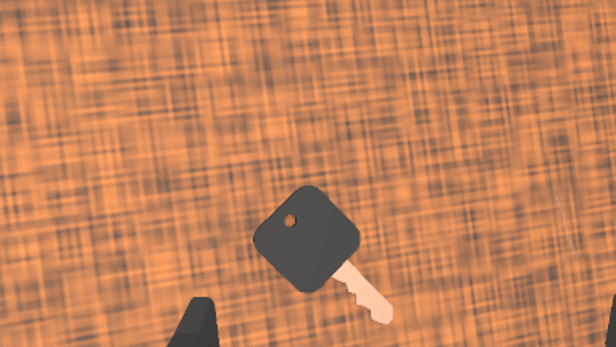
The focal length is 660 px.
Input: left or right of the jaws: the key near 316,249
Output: left
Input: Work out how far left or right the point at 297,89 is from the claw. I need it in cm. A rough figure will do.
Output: left 3 cm
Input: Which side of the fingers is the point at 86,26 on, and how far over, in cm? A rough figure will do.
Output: left 9 cm
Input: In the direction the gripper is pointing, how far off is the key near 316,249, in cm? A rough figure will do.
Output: 9 cm
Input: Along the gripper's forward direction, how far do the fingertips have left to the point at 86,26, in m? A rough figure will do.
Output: 0.11 m
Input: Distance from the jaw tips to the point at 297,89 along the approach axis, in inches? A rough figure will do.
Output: 4 in
